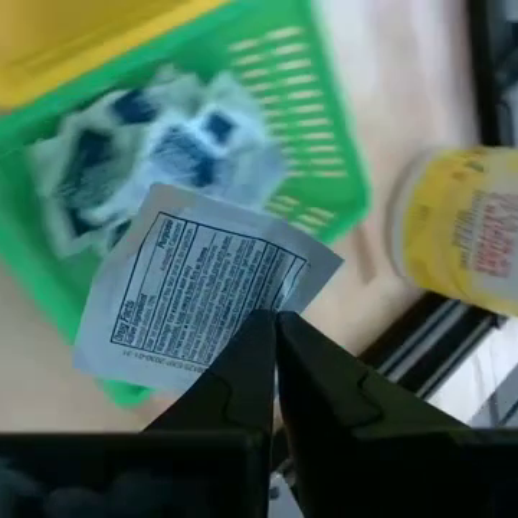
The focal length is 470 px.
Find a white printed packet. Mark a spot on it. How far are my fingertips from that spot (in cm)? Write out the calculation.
Where the fingertips would meet: at (285, 339), depth ≈ 10.9 cm
White printed packet: at (210, 261), depth ≈ 11.1 cm
Ahead = object depth − fingertip depth = 11.1 − 10.9 = 0.2 cm
Right of the fingertips ≈ -1.7 cm
Down from the fingertips ≈ -1.8 cm
Total distance = √(ahead² + right² + down²) = √(0.2² + (-1.7)² + (-1.8)²) = 2.5 cm
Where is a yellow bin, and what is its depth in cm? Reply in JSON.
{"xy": [26, 43], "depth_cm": 18.3}
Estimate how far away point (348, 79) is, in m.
0.28
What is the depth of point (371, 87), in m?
0.29
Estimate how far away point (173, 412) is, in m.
0.06
